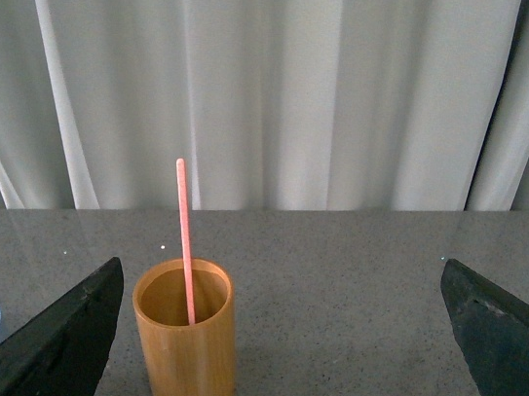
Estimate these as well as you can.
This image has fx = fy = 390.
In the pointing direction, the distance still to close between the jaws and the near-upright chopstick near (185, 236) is 19.4 cm.
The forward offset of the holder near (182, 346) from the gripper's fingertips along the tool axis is 11.3 cm.
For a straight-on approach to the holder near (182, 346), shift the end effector 5.3 cm left and 18.2 cm down.
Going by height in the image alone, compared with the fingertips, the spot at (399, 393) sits lower.
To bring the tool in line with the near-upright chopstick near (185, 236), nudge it left.
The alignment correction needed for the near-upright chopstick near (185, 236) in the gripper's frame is 5.9 cm left and 14.2 cm down.
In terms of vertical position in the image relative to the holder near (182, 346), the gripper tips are further up.
